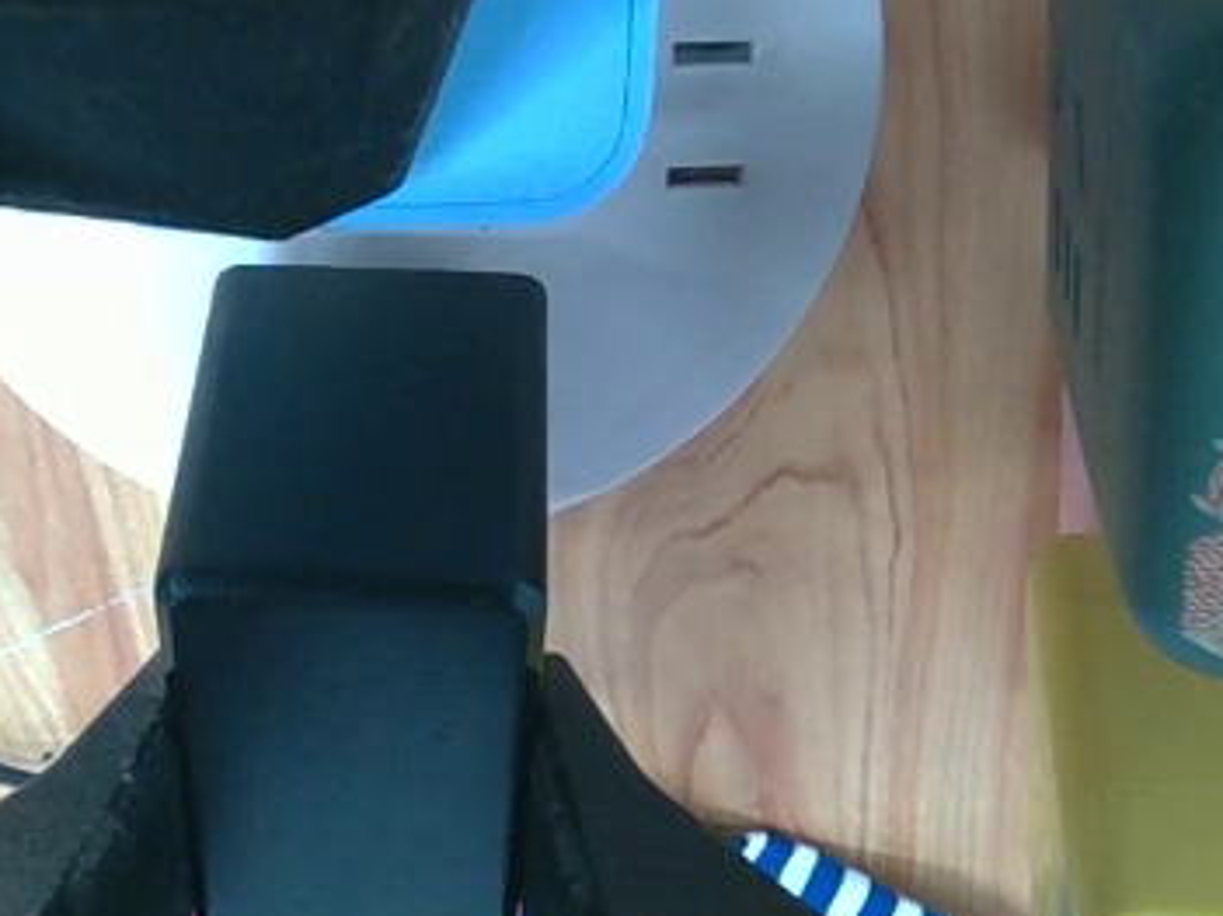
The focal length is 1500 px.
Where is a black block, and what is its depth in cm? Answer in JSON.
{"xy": [353, 600], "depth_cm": 11.0}
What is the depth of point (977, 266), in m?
0.189
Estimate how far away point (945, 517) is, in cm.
21.0
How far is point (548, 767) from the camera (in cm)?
11.4
